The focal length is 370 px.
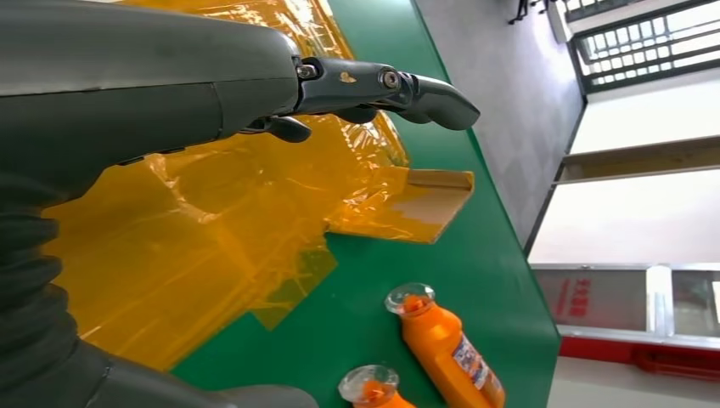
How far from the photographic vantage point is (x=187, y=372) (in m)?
0.343

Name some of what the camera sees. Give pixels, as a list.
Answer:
- flattened yellow plastic bag [211,229]
